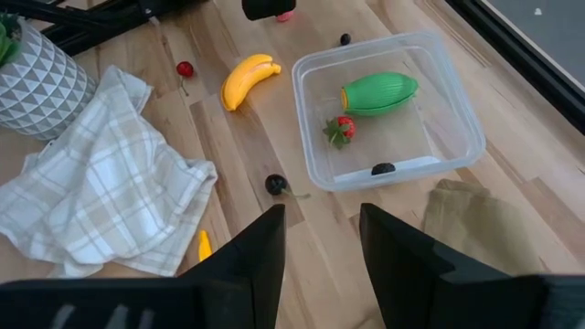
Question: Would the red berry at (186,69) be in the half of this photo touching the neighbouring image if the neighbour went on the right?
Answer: No.

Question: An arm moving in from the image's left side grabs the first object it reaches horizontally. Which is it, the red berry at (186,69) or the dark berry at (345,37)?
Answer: The red berry.

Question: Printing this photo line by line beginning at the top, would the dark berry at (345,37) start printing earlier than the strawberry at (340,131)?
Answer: Yes.

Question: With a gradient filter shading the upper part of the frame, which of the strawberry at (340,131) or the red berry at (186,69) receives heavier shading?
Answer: The red berry.

